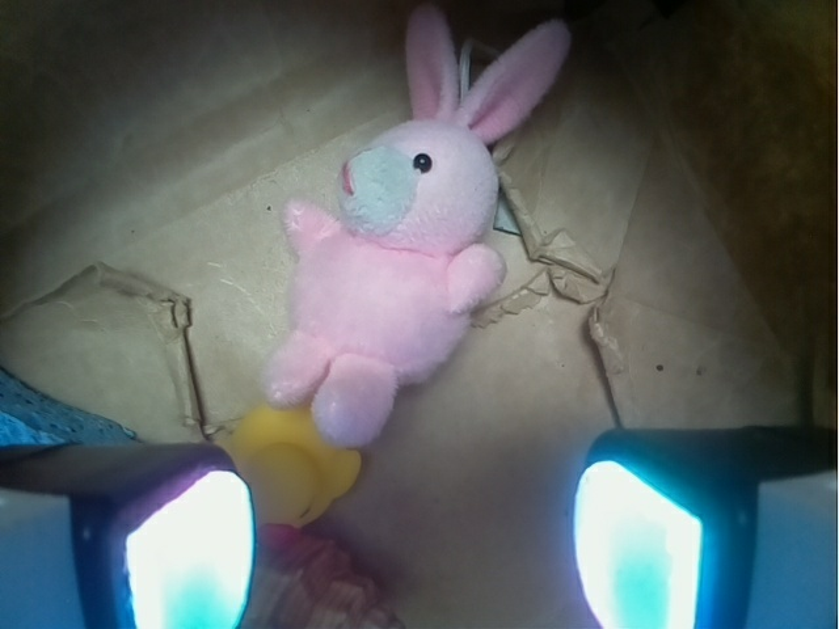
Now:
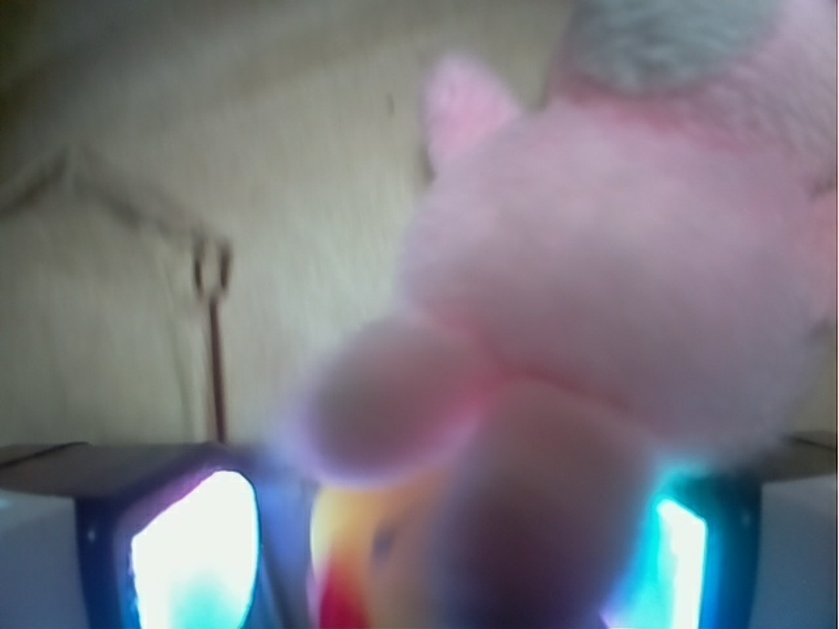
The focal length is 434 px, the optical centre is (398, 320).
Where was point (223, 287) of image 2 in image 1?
[189, 323]
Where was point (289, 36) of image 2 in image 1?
[203, 175]
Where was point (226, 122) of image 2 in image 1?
[176, 230]
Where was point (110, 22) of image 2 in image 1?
[90, 176]
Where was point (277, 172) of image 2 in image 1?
[211, 255]
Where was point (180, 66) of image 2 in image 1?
[141, 199]
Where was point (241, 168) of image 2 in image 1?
[190, 255]
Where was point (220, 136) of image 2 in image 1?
[174, 239]
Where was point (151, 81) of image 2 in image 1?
[125, 210]
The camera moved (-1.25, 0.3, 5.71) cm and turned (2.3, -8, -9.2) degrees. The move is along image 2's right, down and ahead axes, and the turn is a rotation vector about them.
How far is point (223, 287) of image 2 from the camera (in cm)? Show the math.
In image 1: (189, 323)
Lens distortion: small
Corrected for the turn = (189, 323) rotated by (-2.3, 8, 9.2) degrees = (260, 313)
Shift in x = 260 - 223 = 37 px
Pixels from centre = 260 - 398 = -138 px
Depth = (focal length * move right - pixels from centre * move ahead) / shift = (434 * (-1.25) - (-138) * 5.71) / 37 = (-542.5 - (-787.98)) / 37 = 245.48 / 37 = 6.6 cm
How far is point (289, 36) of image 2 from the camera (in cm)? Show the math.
In image 1: (203, 175)
Lens distortion: too large to triangulate
Estimated depth ≈ 6.4 cm
